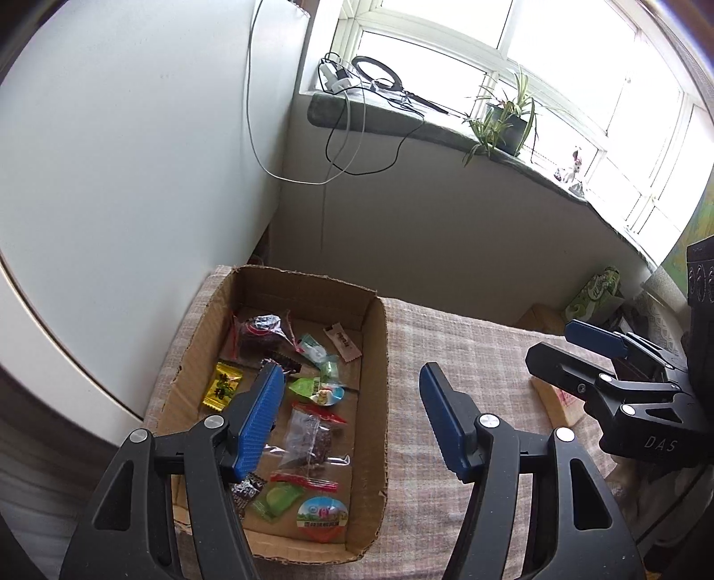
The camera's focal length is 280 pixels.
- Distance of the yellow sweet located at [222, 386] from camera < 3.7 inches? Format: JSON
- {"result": false}
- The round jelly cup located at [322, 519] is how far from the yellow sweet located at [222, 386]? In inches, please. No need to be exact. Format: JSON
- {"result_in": 6}
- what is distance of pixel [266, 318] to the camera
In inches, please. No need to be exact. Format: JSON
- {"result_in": 11}
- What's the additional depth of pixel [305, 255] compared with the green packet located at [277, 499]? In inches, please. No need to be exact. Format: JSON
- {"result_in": 24}
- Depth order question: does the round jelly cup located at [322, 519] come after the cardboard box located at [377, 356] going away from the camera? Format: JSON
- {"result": false}
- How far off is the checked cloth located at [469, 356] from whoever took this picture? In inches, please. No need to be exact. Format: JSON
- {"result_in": 13}
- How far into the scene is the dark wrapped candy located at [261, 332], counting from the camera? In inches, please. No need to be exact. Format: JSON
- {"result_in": 10}
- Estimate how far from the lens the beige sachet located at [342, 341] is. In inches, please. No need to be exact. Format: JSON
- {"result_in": 12}
